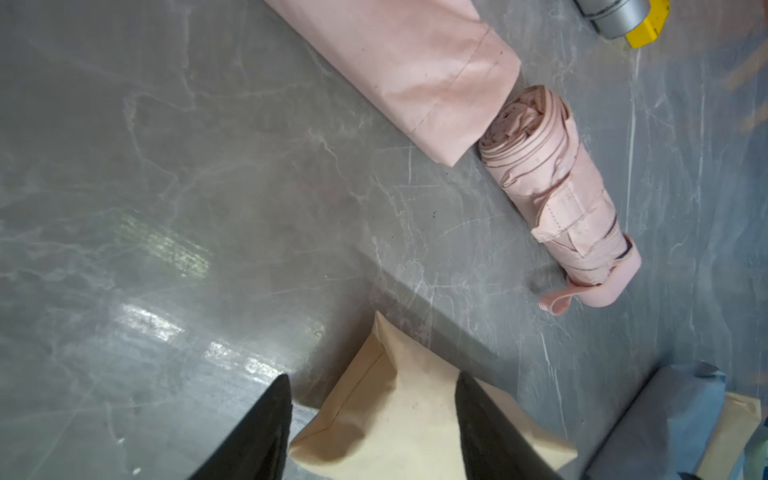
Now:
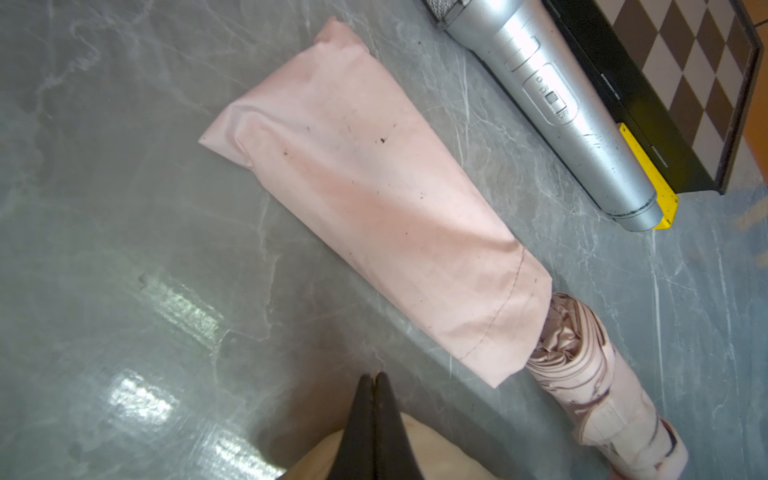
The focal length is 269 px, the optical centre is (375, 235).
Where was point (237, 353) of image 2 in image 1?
[158, 121]
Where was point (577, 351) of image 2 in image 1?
[539, 125]
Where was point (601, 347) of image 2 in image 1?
[564, 121]
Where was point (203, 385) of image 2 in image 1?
[124, 152]
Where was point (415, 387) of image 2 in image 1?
[372, 186]
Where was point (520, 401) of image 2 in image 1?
[484, 215]
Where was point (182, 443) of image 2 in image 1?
[112, 213]
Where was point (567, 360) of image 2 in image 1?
[527, 136]
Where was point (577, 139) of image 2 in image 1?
out of view
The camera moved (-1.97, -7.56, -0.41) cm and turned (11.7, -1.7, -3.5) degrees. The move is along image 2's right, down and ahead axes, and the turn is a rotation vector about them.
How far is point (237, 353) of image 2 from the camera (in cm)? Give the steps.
Match in image 1: (158, 121)
Lens distortion: small, but non-square pixels can throw off triangulation
Depth by eye ≈ 12.3 cm
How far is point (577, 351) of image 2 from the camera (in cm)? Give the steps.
Match in image 1: (539, 125)
Lens distortion: small, but non-square pixels can throw off triangulation
Depth by eye ≈ 14.2 cm
